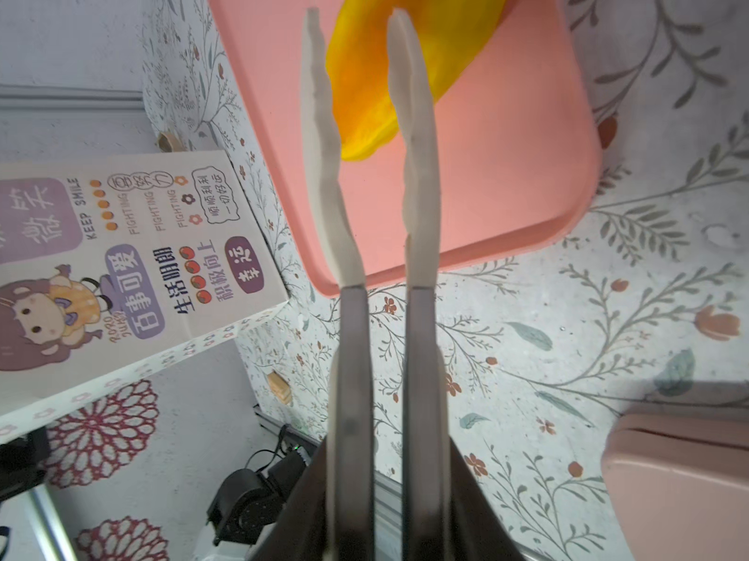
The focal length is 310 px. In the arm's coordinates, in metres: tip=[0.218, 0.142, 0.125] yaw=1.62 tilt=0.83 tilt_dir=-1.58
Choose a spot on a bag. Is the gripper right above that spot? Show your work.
Bag: at (88, 253)
Spot straight below the gripper: (544, 310)
Error right in the picture ~ -0.367 m
Error up in the picture ~ -0.026 m, after correcting for the viewing angle (in raw pixels, the point is above the landing spot)
Picture right, in the arm's axes = (cos(yaw), sin(yaw)) = (cos(1.62), sin(1.62)) = (-0.049, 0.999)
Picture up, in the arm's axes = (-sin(yaw), cos(yaw)) = (-0.999, -0.049)
Move = error right * picture right + error up * picture up = -0.367 * (-0.049, 0.999) + (-0.026) * (-0.999, -0.049) = (0.044, -0.365) m
Target = tip + move = (0.218, 0.142) + (0.044, -0.365) = (0.262, -0.223) m
Length of the move = sqrt(0.044**2 + (-0.365)**2) = 0.368 m
Lined up (within 0.02 m)? 0.368 >= 0.02, so no
